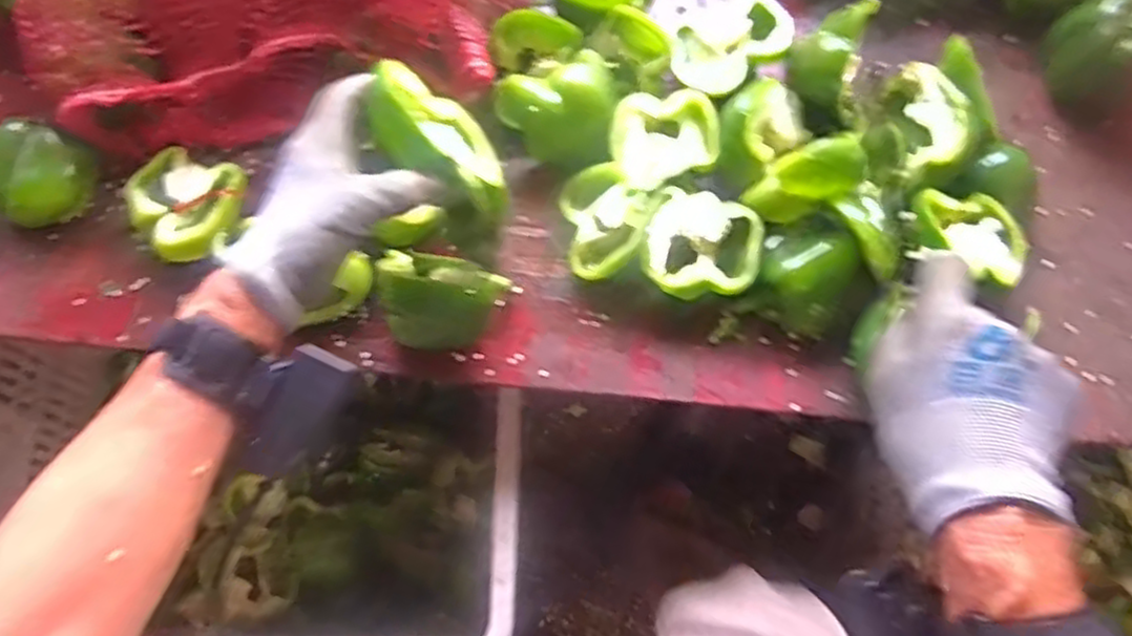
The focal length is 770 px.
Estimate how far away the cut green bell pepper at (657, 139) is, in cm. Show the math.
Opposite edges: (608, 139), (719, 139)
True size ≈ 8.1 cm
Size in the image = 719 - 608 = 111 px
Depth = focal length * true size / size in the image = 770 * 8.1 / 111 = 56.2 cm
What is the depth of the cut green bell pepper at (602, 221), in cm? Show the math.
Opposite edges: (607, 161), (606, 279)
True size ≈ 8.6 cm
Size in the image = sqrt((607 - 606)^2 + (279 - 161)^2) = 118 px
Depth = focal length * true size / size in the image = 770 * 8.6 / 118 = 56.1 cm
